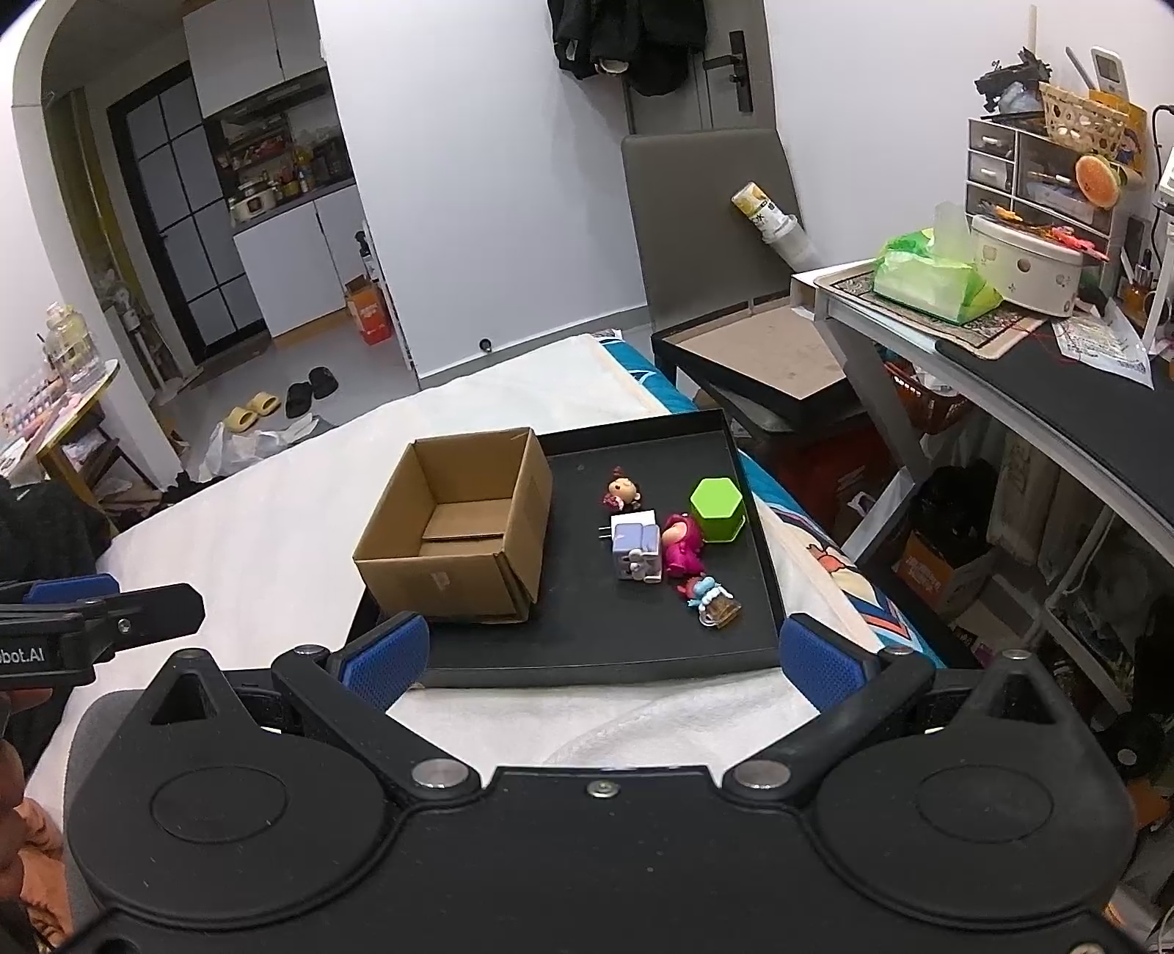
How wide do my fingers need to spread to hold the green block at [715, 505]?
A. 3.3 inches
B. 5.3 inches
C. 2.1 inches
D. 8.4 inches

C

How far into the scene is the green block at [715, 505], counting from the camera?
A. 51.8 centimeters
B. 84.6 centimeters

A

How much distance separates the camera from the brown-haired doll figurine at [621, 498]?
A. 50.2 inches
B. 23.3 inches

B

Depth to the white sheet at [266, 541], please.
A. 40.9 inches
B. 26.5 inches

B

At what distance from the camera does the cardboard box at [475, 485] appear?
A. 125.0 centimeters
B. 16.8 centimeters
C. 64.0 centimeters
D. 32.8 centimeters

C

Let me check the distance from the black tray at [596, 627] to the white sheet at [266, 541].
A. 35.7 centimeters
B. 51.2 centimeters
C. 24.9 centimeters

B

